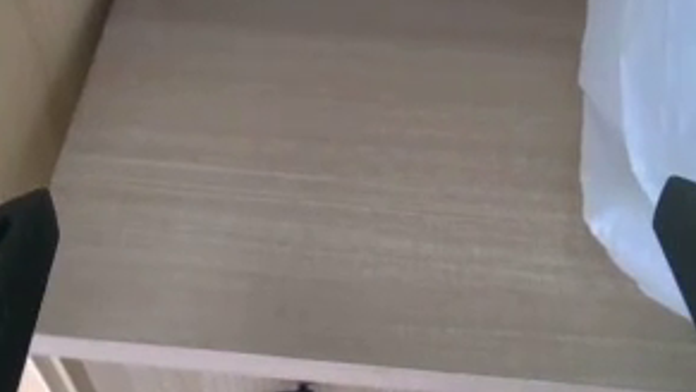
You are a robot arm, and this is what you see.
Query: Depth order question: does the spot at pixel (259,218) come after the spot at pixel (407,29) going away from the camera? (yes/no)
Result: No.
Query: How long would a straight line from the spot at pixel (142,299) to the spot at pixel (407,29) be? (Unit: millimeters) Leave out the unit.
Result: 285
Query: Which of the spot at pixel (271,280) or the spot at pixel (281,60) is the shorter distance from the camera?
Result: spot at pixel (271,280)
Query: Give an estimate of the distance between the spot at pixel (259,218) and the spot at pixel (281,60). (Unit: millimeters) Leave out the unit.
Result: 138
